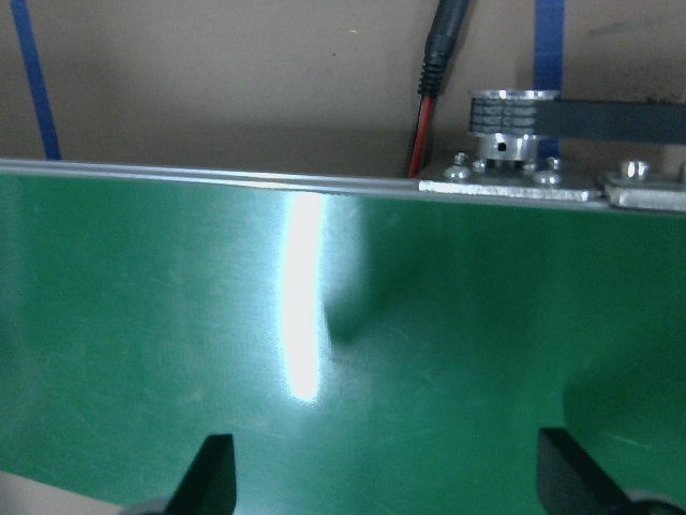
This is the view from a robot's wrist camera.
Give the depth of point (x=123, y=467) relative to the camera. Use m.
That's 0.21 meters.
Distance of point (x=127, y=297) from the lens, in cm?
Roughly 18 centimeters.
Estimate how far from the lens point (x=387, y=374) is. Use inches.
Its depth is about 6 inches.
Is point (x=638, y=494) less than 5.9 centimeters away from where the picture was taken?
no
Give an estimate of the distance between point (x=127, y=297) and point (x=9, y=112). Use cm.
They're about 16 centimeters apart.
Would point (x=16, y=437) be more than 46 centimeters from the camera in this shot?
no
